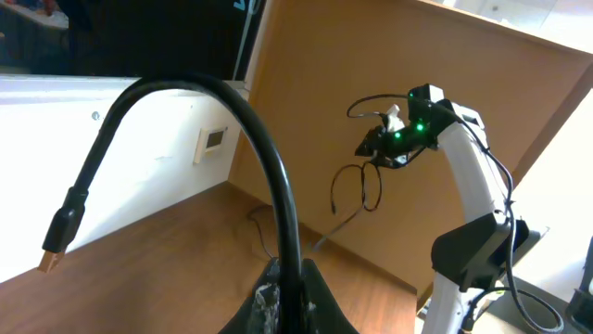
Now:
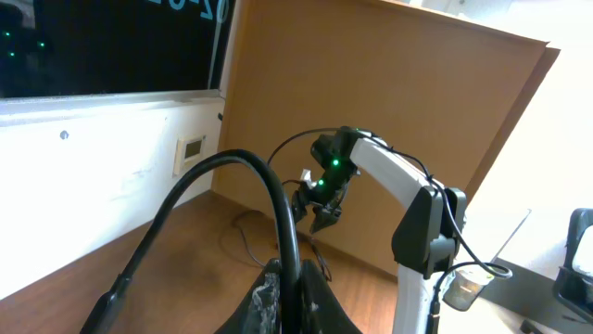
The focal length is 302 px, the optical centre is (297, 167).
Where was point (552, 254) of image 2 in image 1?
[567, 274]
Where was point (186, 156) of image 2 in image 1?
[208, 146]
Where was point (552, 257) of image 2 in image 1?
[567, 277]
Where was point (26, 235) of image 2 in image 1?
[51, 212]
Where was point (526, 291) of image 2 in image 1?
[536, 311]
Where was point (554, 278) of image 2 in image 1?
[568, 300]
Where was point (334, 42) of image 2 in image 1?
[365, 41]
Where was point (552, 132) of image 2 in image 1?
[578, 149]
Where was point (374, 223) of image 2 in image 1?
[391, 228]
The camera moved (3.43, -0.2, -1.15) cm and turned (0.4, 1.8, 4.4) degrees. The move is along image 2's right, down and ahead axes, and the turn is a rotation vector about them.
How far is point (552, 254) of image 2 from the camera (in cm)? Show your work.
Match in image 1: (567, 274)
Lens distortion: small
Corrected for the turn = (567, 274) rotated by (-0.4, -1.8, -4.4) degrees = (558, 253)
Shift in x = 558 - 552 = 6 px, too small to triangulate
Estimated depth ≈ 232.4 cm
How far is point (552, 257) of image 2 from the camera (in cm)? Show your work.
Match in image 1: (567, 277)
Lens distortion: small
Corrected for the turn = (567, 277) rotated by (-0.4, -1.8, -4.4) degrees = (558, 256)
Shift in x = 558 - 552 = 6 px, too small to triangulate
Estimated depth ≈ 232.8 cm
